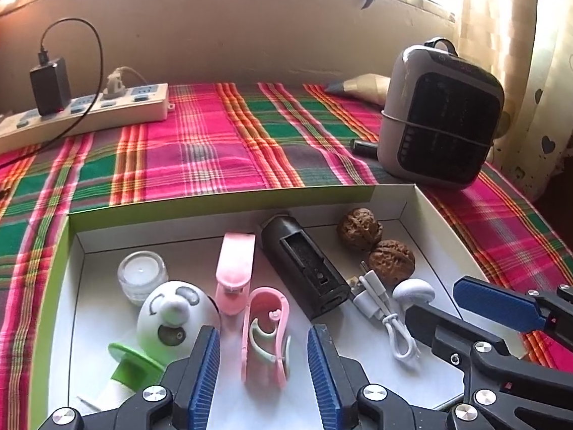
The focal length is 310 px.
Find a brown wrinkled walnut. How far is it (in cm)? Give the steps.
Pixel: (358, 229)
Opposite edges: (344, 215), (375, 244)
Size in the image = sqrt((375 - 344)^2 + (244 - 215)^2) = 42 px
True size: about 2.7 cm
Depth = focal length * true size / size in the image = 310 * 2.7 / 42 = 19.9 cm
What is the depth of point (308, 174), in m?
0.265
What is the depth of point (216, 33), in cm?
41.9
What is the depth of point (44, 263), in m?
0.176
